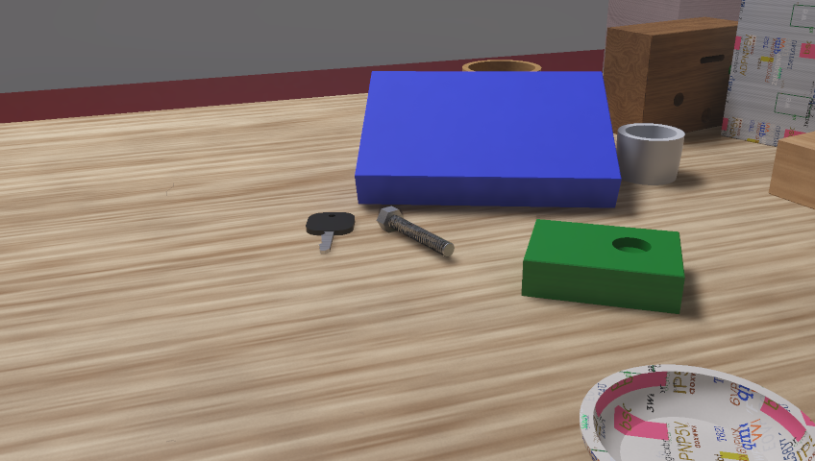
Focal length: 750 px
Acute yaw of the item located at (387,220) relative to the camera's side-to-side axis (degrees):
54
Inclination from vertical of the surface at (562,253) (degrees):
90
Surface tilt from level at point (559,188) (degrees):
66
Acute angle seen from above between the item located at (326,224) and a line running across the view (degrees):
89
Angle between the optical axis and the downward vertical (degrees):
67
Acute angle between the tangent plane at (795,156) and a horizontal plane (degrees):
90
